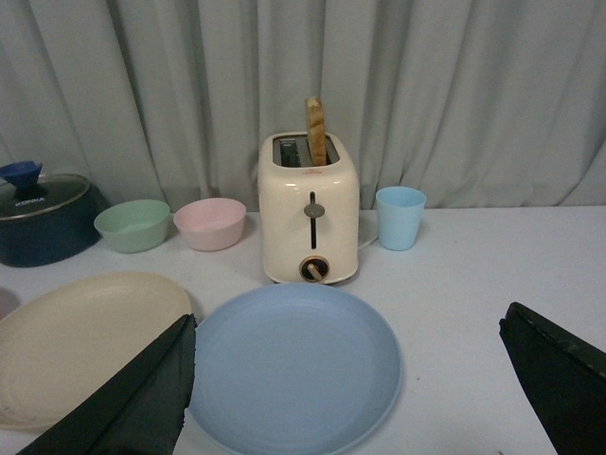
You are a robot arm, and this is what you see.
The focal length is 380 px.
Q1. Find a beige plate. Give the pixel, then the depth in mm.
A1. (85, 341), 440 mm

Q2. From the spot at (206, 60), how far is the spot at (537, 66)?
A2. Best guess: 503 mm.

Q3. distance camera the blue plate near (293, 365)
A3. Its depth is about 405 mm.

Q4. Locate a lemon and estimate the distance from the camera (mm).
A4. The camera can't see the lemon from here.

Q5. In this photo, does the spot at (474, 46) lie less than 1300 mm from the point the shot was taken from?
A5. Yes

